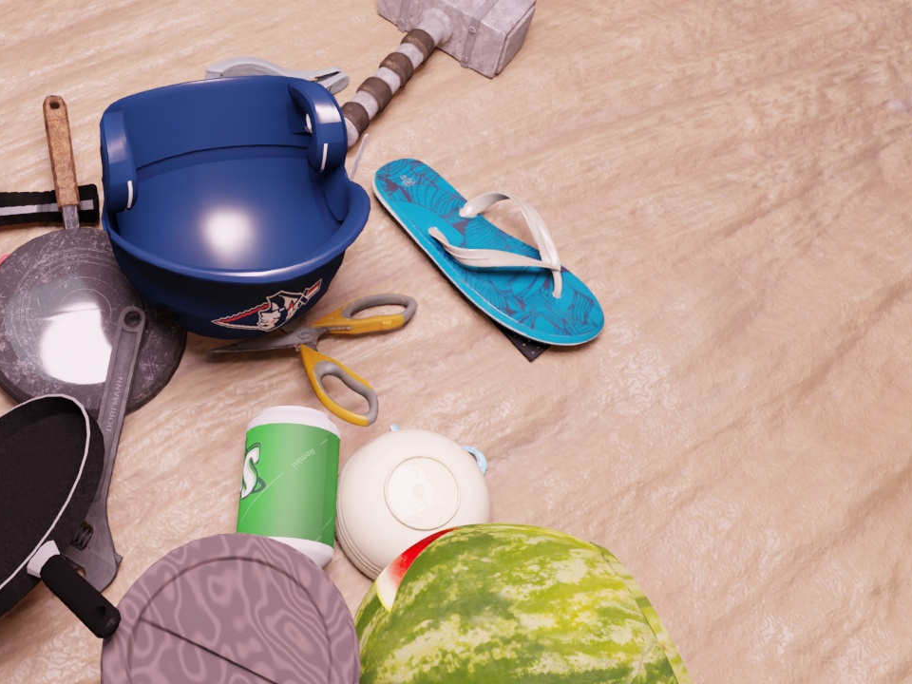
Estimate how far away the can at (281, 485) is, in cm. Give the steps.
Edge pixels: (308, 407), (295, 549)
Actual size across the line of sight ≈ 12.9 cm
Apparent size = sqrt((308 - 295)^2 + (549 - 407)^2) = 143 px
Focal length ≈ 870 px
Depth = focal length * actual size / apparent size = 870 * 12.9 / 143 = 78.5 cm
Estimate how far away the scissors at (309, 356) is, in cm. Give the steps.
Edge pixels: (210, 353), (416, 302)
Actual size across the line of sight ≈ 20.7 cm
Apparent size = sqrt((416 - 210)^2 + (353 - 302)^2) = 212 px
Depth = focal length * actual size / apparent size = 870 * 20.7 / 212 = 84.9 cm
